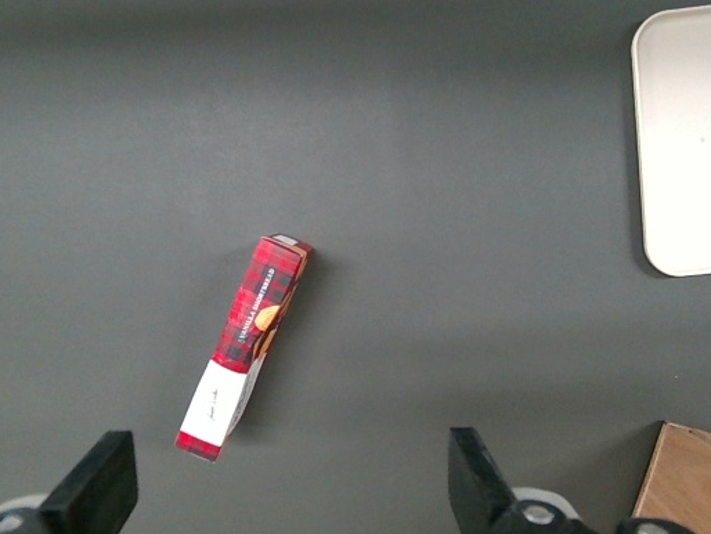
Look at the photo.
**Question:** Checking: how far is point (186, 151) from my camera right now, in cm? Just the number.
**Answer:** 54.8

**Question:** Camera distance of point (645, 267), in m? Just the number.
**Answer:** 0.570

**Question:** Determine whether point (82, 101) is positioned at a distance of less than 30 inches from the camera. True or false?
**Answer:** True.

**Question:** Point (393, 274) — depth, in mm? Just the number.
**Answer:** 565

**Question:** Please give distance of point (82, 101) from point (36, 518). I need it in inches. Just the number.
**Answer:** 21.4

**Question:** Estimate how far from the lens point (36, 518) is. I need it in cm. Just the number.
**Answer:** 9.7

